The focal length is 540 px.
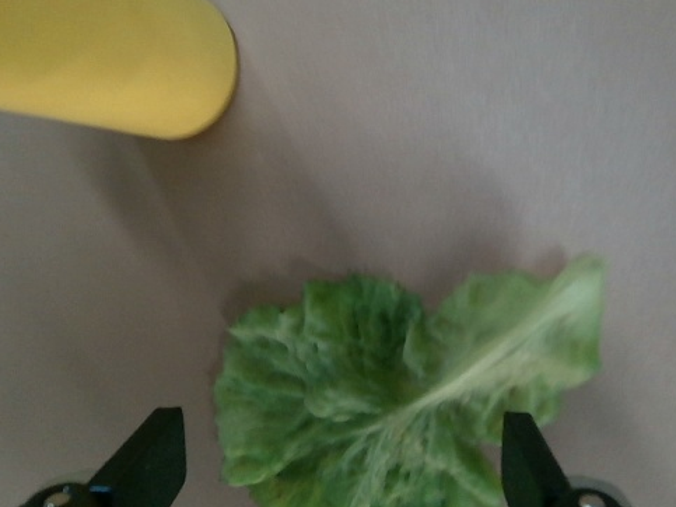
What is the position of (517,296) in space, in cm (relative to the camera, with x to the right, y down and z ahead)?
(6.8, 1.6, 20.3)

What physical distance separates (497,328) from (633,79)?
107 millimetres

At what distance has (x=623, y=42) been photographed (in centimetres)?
19.0

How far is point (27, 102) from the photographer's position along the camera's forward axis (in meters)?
0.15

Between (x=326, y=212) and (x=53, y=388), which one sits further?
(x=53, y=388)

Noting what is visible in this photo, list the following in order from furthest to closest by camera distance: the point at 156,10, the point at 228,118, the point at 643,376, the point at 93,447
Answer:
the point at 93,447 > the point at 228,118 > the point at 643,376 > the point at 156,10

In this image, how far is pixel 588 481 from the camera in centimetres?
20.9

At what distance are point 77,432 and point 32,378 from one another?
33 millimetres

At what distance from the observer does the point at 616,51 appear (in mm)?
191

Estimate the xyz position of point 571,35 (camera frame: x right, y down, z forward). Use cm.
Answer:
(8.9, -8.3, 19.4)

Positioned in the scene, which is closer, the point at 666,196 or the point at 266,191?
the point at 666,196

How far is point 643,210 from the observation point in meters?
0.19

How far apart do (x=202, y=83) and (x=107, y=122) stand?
3.8 cm

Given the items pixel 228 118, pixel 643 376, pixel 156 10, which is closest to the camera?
pixel 156 10

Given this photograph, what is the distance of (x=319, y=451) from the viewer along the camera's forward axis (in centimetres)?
22.5

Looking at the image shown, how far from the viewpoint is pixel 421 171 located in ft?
0.70

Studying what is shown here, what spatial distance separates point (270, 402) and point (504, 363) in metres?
0.10

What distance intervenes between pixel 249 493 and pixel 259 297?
88mm

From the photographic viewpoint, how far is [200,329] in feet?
0.81

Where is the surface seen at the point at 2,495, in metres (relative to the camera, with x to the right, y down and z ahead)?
(-0.162, 0.117, 0.282)

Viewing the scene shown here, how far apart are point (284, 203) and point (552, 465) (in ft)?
0.49

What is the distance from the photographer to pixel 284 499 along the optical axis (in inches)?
9.17

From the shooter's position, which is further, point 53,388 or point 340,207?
point 53,388
